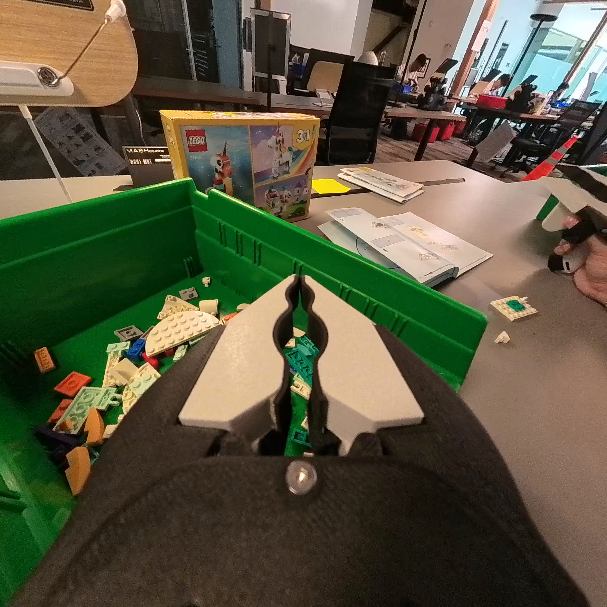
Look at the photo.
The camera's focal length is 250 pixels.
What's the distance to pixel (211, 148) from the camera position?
About 28.3cm.
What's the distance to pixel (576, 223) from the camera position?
About 33.2cm.
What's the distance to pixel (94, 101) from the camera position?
About 22.9cm.
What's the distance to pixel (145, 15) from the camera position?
About 404.6cm.
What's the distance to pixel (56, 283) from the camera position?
About 19.7cm.
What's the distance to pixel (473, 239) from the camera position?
About 46.1cm.
